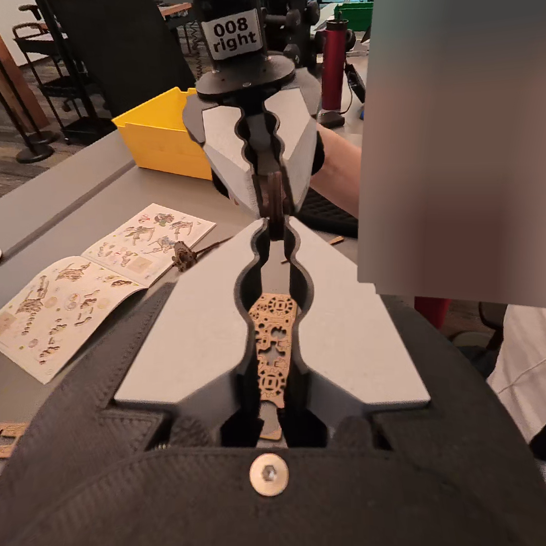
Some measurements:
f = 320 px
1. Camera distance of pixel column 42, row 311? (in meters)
0.411 m
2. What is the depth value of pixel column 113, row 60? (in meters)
0.953 m
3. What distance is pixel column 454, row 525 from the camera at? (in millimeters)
47 mm
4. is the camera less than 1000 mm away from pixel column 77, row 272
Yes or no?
yes
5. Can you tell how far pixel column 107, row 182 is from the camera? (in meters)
0.647 m
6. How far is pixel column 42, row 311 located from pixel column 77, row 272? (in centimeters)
6.3 cm
